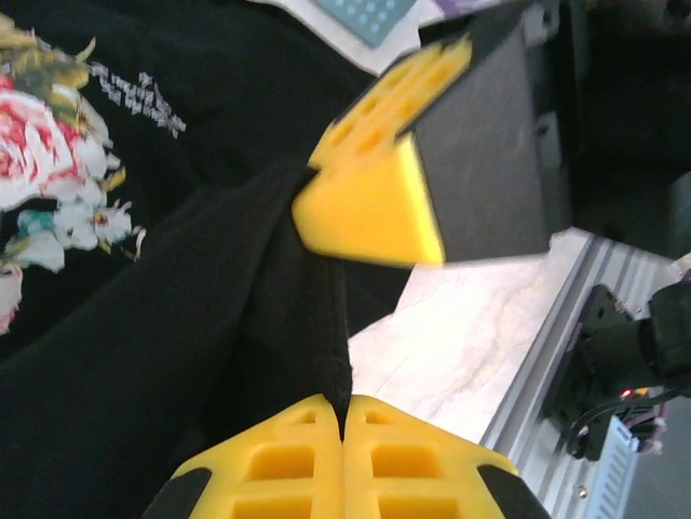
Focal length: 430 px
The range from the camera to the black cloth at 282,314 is 12.1 centimetres.
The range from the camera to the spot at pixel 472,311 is 38.5 centimetres.
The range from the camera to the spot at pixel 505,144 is 9.9 centimetres.
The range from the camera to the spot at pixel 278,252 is 12.0 centimetres.
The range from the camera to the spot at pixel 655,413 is 44.4 centimetres.
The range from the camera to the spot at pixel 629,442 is 42.2 centimetres.
